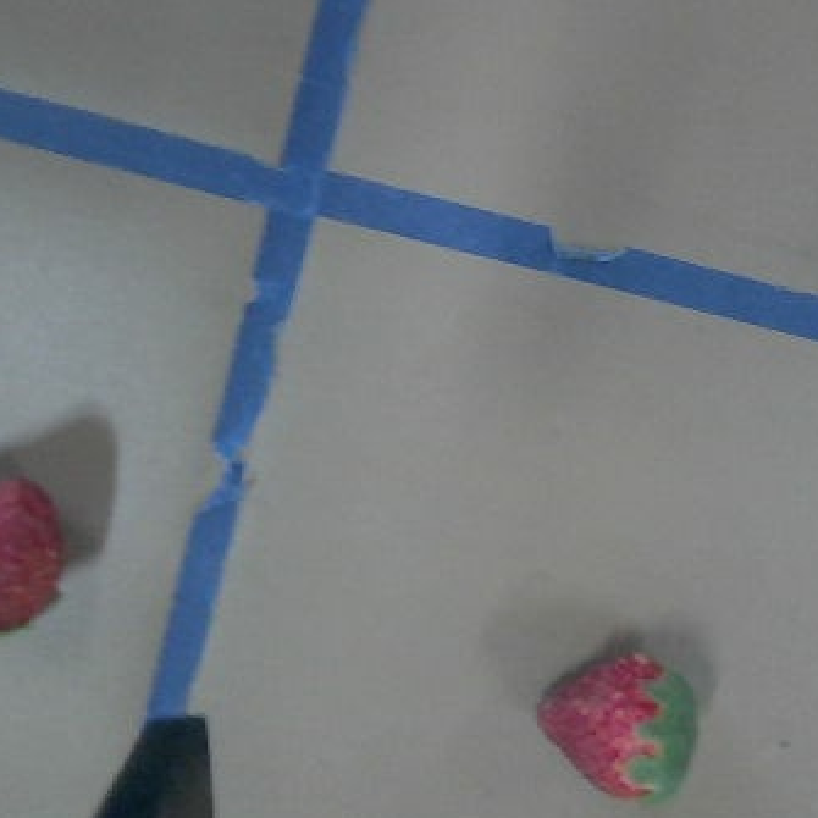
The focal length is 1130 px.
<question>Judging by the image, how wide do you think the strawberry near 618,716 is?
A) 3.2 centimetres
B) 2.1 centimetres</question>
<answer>A</answer>
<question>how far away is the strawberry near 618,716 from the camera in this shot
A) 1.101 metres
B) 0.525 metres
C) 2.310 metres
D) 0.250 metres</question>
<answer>D</answer>
